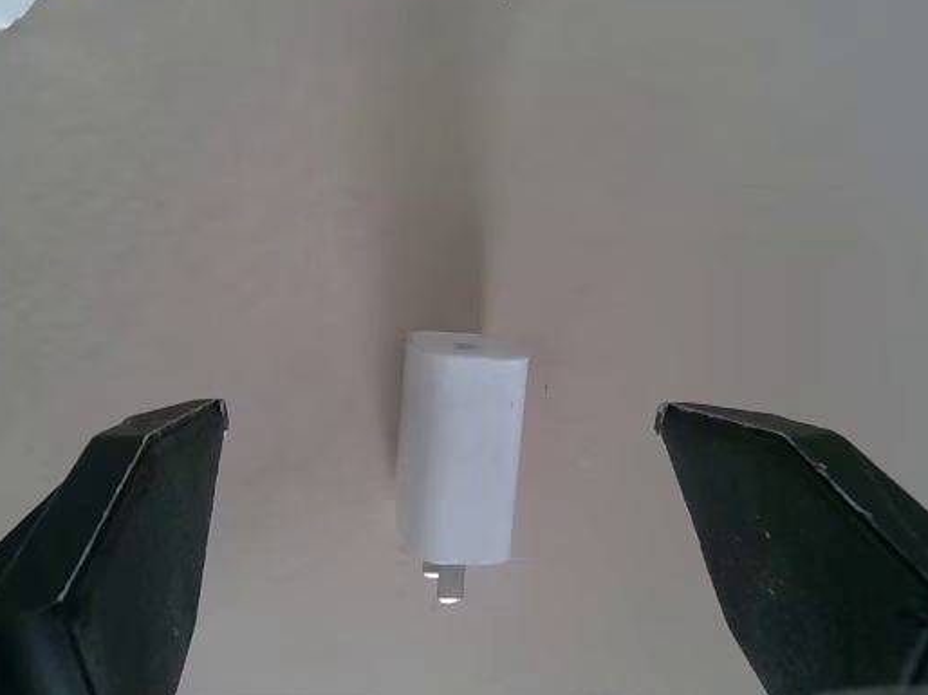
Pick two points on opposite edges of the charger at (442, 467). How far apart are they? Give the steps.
Actual span ≈ 2.7 cm
Endpoints: (397, 464), (517, 473)
Apparent span = sqrt((517 - 397)^2 + (473 - 464)^2) = 120 px
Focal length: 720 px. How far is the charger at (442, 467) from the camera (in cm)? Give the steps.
Distance = focal length * actual span / apparent span = 720 * 2.7 / 120 = 16.2 cm
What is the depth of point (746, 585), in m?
0.082
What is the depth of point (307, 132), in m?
0.167
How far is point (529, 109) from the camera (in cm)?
17.3
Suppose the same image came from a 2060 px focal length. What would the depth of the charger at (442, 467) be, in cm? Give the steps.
Distance = focal length * actual span / apparent span = 2060 * 2.7 / 120 = 46.4 cm
